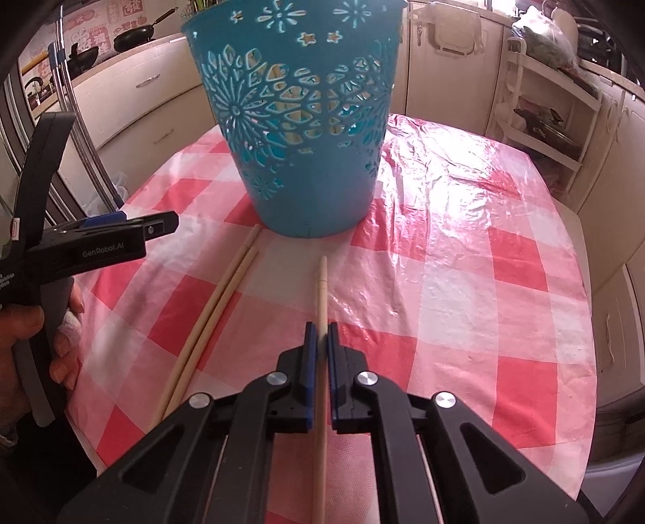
further back: point (134, 269) or point (403, 175)	Point (403, 175)
point (389, 90) depth estimate	4.2 in
point (292, 129) distance from viewpoint	4.1 in
est. distance point (389, 90) to point (134, 269)	9.2 in
point (165, 108) camera range	34.0 in
camera-to-point (208, 220) distance	7.9 in
point (230, 171) range from camera	9.6 in
